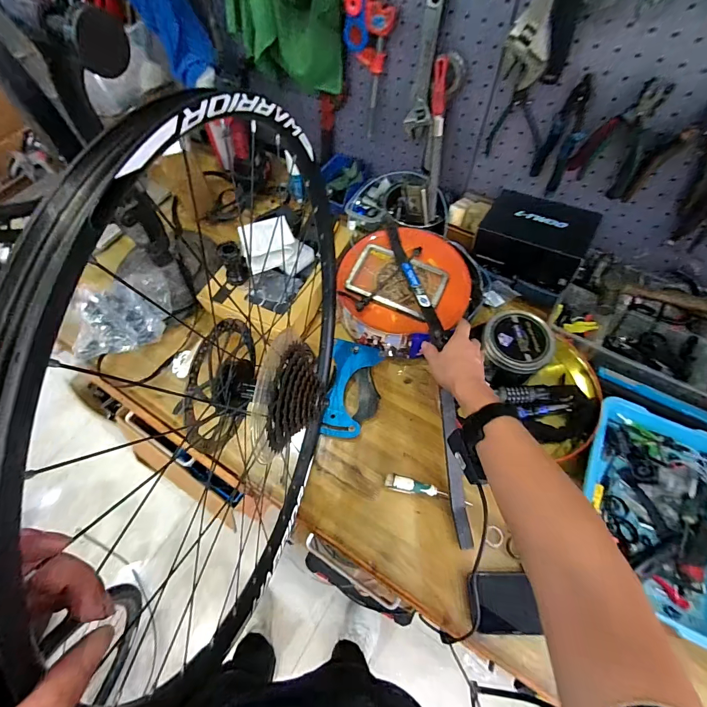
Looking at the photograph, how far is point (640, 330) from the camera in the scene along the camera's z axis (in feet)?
2.417

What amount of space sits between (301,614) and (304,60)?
5.050ft

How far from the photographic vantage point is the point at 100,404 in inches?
57.61

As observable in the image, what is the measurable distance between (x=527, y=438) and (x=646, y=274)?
0.613 meters

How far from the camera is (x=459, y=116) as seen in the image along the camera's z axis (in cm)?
75.6

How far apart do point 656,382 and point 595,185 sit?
39.2 cm

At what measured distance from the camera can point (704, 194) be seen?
23.66 inches

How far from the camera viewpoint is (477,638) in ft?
1.898

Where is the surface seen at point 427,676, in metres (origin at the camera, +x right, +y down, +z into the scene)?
(0.220, 0.957, 1.095)

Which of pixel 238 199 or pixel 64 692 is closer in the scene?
pixel 64 692

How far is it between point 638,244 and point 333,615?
134.0 centimetres

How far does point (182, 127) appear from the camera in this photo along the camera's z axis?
0.696 feet

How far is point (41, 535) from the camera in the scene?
0.179 meters

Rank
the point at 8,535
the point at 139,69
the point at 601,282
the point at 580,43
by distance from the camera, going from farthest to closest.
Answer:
the point at 139,69 > the point at 601,282 > the point at 580,43 > the point at 8,535

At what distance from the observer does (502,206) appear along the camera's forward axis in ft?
2.509

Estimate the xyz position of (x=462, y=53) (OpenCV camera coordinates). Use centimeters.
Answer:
(19.6, -53.9, 66.2)

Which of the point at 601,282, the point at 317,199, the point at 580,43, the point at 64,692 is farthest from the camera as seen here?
the point at 601,282

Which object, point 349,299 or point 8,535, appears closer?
point 8,535

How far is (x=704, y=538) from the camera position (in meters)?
0.571

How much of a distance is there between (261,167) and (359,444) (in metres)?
0.799

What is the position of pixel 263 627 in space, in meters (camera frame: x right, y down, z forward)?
(-0.287, 0.872, 1.177)

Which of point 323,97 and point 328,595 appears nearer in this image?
point 323,97

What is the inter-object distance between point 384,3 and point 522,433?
30.24 inches
